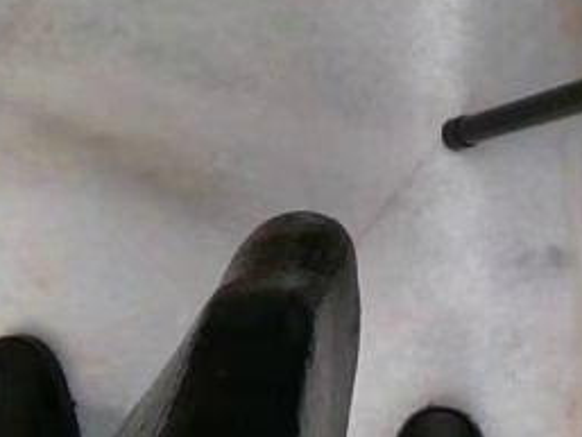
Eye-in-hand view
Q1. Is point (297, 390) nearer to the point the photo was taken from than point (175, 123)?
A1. yes

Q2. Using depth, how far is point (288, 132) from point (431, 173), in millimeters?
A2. It's about 111 mm.

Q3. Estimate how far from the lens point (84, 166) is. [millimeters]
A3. Depth: 716 mm.

